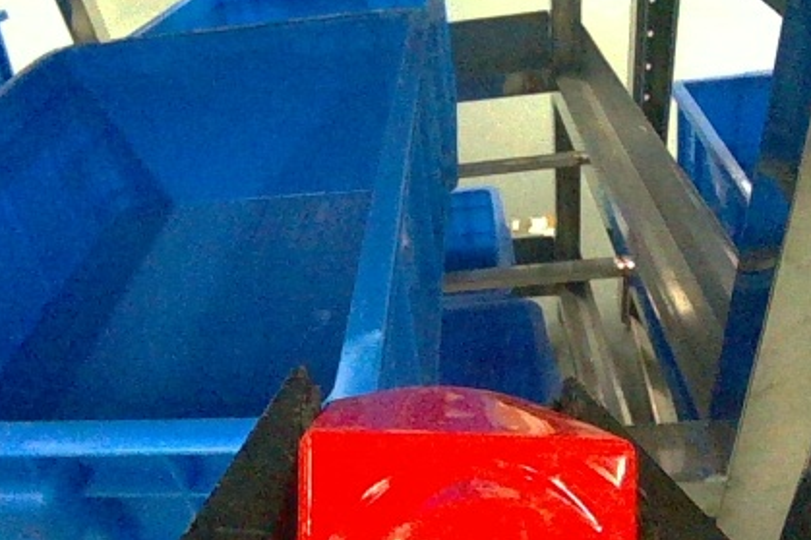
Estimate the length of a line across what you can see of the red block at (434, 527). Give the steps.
Physical size: about 3.0 cm
Edges: (300, 527), (635, 527)
Size in pixels = 635 - 300 = 335 px
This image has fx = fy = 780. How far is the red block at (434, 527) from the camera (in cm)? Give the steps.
Depth = focal length * physical size / size in pixels = 780 * 3.0 / 335 = 7.0 cm
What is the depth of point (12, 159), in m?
0.584
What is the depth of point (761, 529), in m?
0.435
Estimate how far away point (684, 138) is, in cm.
117.0
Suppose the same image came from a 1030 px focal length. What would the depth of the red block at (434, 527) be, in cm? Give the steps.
Depth = focal length * physical size / size in pixels = 1030 * 3.0 / 335 = 9.2 cm
